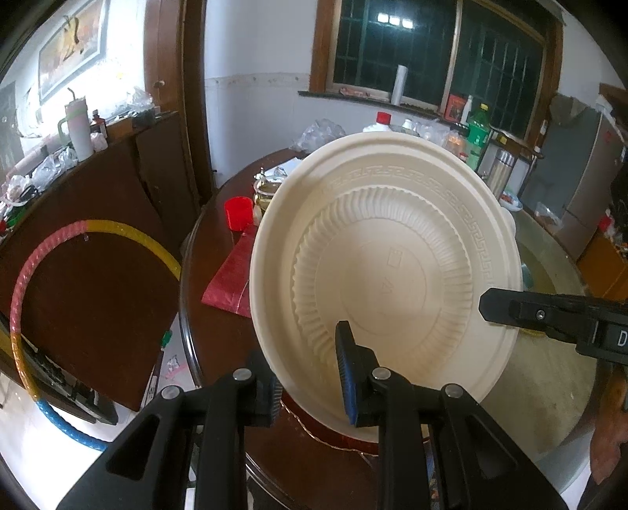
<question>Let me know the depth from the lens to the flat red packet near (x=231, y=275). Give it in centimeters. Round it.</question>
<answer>Depth: 33 cm.</answer>
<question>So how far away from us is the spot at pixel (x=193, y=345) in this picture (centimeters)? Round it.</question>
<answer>Somewhere near 27 cm.</answer>
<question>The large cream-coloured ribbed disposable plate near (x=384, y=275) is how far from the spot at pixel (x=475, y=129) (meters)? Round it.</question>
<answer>0.96 m or so.</answer>
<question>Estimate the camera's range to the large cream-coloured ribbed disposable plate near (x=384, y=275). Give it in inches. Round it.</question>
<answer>The camera is 5 in from the large cream-coloured ribbed disposable plate near (x=384, y=275).</answer>
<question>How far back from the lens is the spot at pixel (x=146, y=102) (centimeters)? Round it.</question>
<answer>Roughly 72 cm.</answer>
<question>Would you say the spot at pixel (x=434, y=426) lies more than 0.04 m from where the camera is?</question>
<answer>yes</answer>
